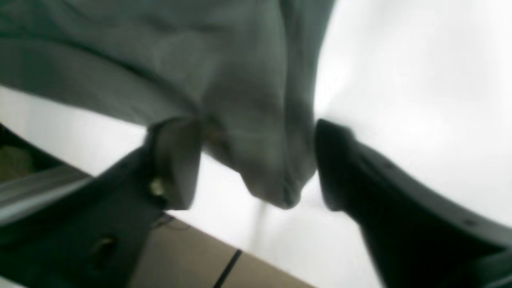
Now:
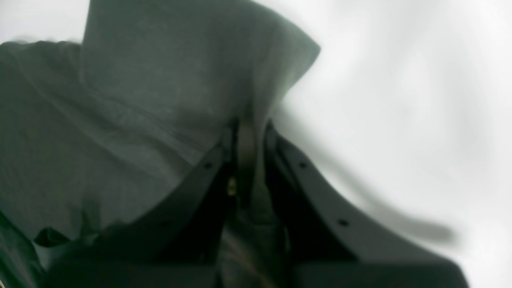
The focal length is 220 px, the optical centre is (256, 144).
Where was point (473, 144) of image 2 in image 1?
out of view
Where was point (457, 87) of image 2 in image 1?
out of view
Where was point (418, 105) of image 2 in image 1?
out of view
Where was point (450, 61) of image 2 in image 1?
out of view
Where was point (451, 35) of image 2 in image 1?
out of view
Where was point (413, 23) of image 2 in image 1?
out of view
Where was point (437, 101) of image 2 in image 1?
out of view
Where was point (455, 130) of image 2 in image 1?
out of view
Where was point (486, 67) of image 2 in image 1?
out of view
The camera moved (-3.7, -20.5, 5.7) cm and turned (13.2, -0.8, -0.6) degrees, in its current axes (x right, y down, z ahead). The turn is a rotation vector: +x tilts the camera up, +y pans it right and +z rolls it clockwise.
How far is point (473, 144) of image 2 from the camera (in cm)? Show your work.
Same point in image 1: out of view, so can't triangulate
Depth ≈ 8.3 cm
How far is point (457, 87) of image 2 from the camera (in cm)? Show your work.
Same point in image 1: out of view, so can't triangulate
Depth ≈ 8.5 cm
